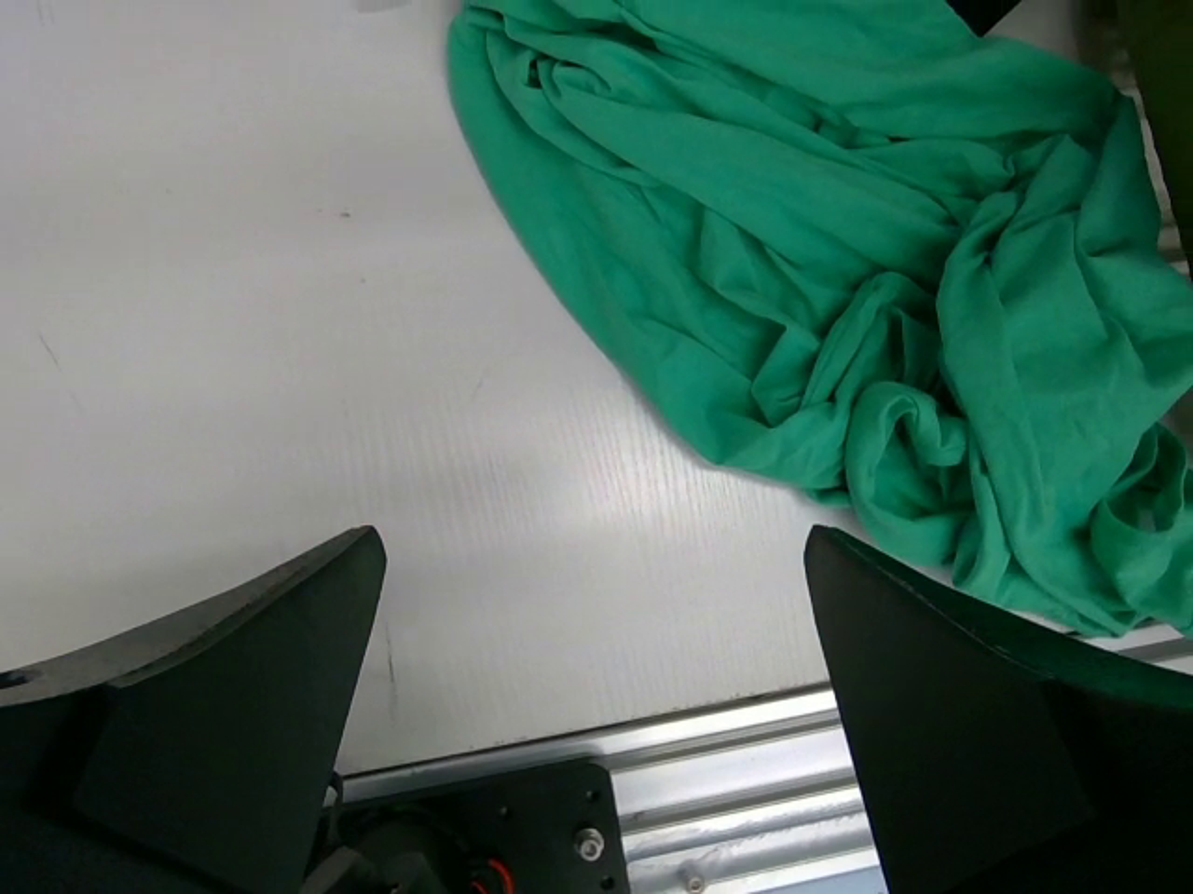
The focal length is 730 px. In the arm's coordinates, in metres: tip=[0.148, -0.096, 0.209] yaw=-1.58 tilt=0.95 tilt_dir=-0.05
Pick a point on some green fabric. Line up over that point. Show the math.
Green fabric: at (850, 228)
Going straight down, the gripper lands at: (575, 522)
Error right in the picture ≈ 0.127 m
Error up in the picture ≈ 0.135 m
Picture right, in the arm's axes = (cos(yaw), sin(yaw)) = (cos(-1.58), sin(-1.58)) = (-0.009, -1.000)
Picture up, in the arm's axes = (-sin(yaw), cos(yaw)) = (1.000, -0.009)
Move = error right × picture right + error up × picture up = 0.127 × (-0.009, -1.000) + 0.135 × (1.000, -0.009) = (0.134, -0.128) m
Goal = tip + move = (0.148, -0.096) + (0.134, -0.128) = (0.282, -0.224) m
Distance to move = √(0.134² + (-0.128)²) = 0.185 m
Lined up to begin with (within 0.02 m)? 0.185 ≥ 0.02, so no
